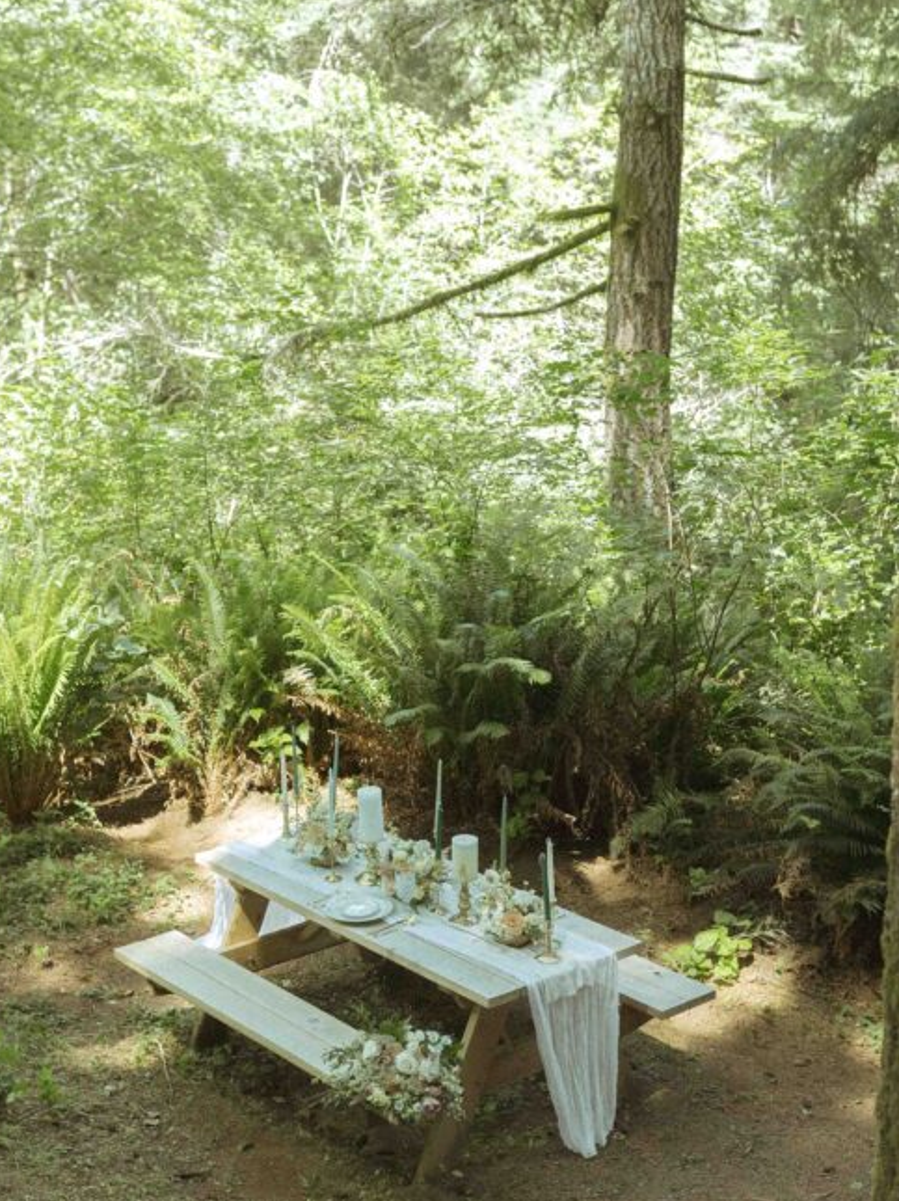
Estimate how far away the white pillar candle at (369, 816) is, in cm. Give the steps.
Edges: (369, 785), (369, 847)
True span ≈ 23.4 cm
Span in pixels = 847 - 785 = 62 px
Focal length ≈ 1420 px
Distance = focal length * true span / span in pixels = 1420 * 23.4 / 62 = 535.9 cm
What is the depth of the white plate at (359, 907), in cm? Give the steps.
Edges: (325, 908), (393, 908)
True span ≈ 23.2 cm
Span in pixels = 393 - 325 = 68 px
Distance = focal length * true span / span in pixels = 1420 * 23.2 / 68 = 484.5 cm
